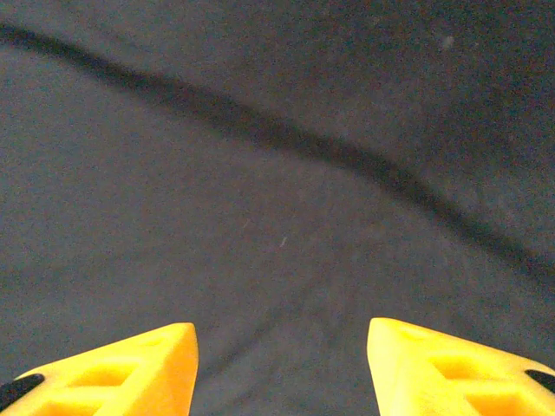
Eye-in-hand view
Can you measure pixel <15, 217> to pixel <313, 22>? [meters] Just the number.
0.220
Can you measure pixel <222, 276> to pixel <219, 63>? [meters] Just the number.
0.102
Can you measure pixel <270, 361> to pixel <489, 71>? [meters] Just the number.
0.162
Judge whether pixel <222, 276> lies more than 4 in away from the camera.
yes
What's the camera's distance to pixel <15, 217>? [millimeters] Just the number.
218
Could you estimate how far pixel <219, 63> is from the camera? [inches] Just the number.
5.7
